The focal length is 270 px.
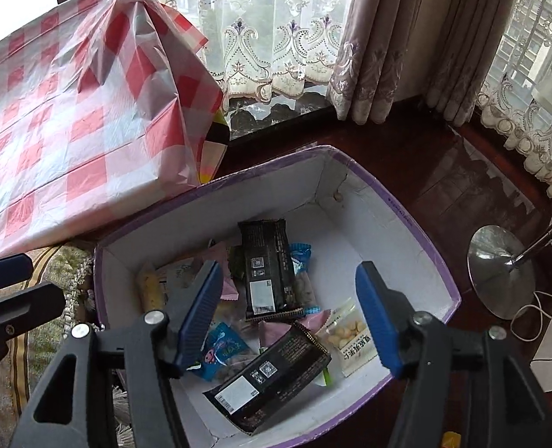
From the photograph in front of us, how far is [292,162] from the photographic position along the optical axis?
0.312 m

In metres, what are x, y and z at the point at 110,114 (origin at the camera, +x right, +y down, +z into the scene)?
(-0.230, -0.143, 0.298)

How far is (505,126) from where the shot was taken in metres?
1.006

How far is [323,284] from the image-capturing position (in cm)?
34.3

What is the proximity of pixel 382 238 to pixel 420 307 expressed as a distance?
9.9 cm

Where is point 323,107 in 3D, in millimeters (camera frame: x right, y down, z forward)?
(213, -524, 1128)

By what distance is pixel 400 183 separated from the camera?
114.1 centimetres

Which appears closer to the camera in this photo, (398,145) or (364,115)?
(364,115)

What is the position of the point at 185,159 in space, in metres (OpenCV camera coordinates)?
(-0.097, -0.067, 0.271)

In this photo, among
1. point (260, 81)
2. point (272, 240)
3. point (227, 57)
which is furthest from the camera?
point (260, 81)

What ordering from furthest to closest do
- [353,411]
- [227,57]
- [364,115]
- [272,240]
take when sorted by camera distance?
[364,115]
[227,57]
[272,240]
[353,411]

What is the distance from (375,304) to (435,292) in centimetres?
21.5

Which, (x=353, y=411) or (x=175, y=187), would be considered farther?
(x=175, y=187)

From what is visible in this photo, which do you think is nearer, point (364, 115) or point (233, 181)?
point (233, 181)

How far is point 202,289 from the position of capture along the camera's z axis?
98 millimetres

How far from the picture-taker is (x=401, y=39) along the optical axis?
0.750m

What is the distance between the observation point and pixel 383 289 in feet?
0.309

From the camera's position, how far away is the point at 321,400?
25.3 cm

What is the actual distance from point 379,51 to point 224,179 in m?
0.885

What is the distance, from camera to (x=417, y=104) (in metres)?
1.326

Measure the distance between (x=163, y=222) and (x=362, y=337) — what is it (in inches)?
10.36

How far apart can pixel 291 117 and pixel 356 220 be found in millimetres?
894

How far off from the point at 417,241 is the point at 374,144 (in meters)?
1.118
